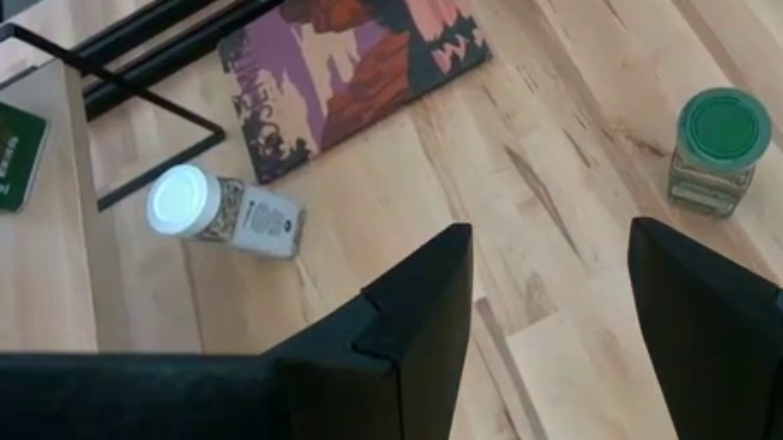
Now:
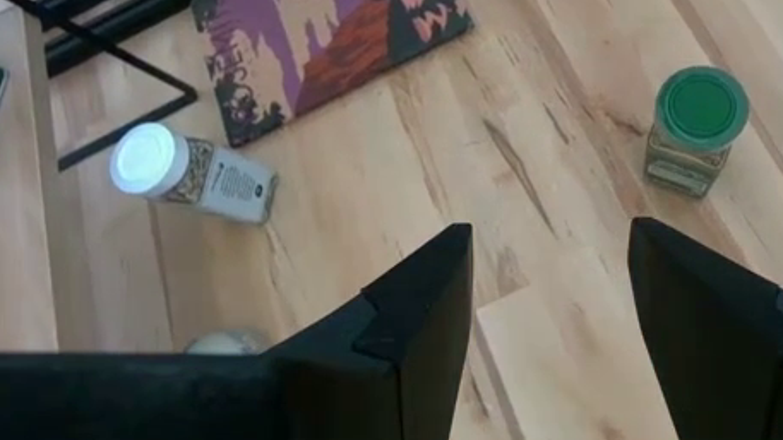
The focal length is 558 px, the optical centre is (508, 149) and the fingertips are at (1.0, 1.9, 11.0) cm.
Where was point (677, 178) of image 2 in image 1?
[702, 199]
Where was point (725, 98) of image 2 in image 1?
[748, 119]
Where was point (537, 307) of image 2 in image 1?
[566, 334]
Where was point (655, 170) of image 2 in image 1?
[679, 191]
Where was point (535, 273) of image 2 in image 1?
[563, 299]
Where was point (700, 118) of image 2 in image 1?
[723, 140]
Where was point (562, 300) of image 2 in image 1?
[592, 326]
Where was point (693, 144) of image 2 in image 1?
[717, 165]
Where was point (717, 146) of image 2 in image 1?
[741, 166]
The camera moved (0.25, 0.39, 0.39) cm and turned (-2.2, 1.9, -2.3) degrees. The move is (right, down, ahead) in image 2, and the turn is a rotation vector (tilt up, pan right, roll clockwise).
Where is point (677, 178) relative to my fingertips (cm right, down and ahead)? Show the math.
In image 1: (702, 199)
Lens distortion: small
Without the rotation = (702, 199) rotated by (2.2, -1.9, 2.3) degrees = (679, 184)
Parallax in y = 184 - 178 = 6 px, too small to triangulate
Estimated depth: about 33.1 cm
Right of the camera = (x - centre x) * depth / focal length = (677 - 508) * 33.1 / 558 = 10.0 cm
Down from the camera = (y - centre y) * depth / focal length = (178 - 149) * 33.1 / 558 = 1.7 cm
Offset = (right, down, depth) - fingertips = (10.0, 1.7, 33.1) - (1.0, 1.9, 11.0) = (9.0, -0.2, 22.1) cm
Between the fingers? no
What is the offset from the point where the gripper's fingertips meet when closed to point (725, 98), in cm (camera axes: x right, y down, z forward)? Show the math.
In image 1: (748, 119)
Lens distortion: small
Without the rotation = (748, 119) rotated by (2.2, -1.9, 2.3) degrees = (728, 107)
Parallax in y = 107 - 98 = 9 px, too small to triangulate
Estimated depth: about 27.3 cm
Right of the camera = (x - centre x) * depth / focal length = (725 - 508) * 27.3 / 558 = 10.6 cm
Down from the camera = (y - centre y) * depth / focal length = (98 - 149) * 27.3 / 558 = -2.5 cm
Offset = (right, down, depth) - fingertips = (10.6, -2.5, 27.3) - (1.0, 1.9, 11.0) = (9.6, -4.4, 16.3) cm
Between the fingers? no
